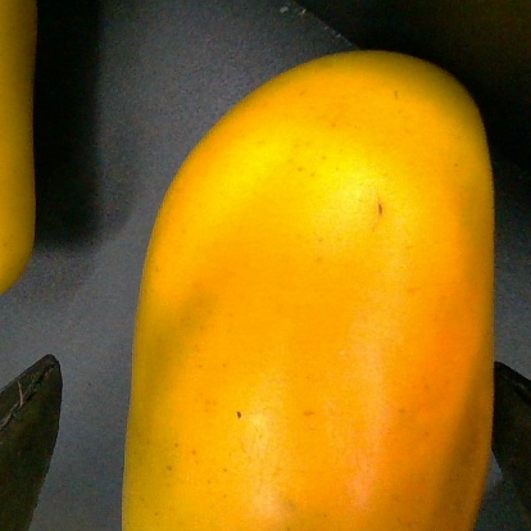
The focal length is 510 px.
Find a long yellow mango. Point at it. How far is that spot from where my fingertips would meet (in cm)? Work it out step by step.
Where the fingertips would meet: at (268, 378), depth: about 10.0 cm
Long yellow mango: at (312, 386), depth: about 6.6 cm
Ahead = object depth - fingertip depth = 6.6 - 10.0 = -3.4 cm
Right of the fingertips: about 0.3 cm
Down from the fingertips: about -0.7 cm
Straight-line distance = sqrt(ahead^2 + right^2 + down^2) = sqrt((-3.4)^2 + 0.3^2 + (-0.7)^2) = 3.5 cm
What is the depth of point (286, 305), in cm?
6.7
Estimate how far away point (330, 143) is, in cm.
6.8
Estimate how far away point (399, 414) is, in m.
0.07
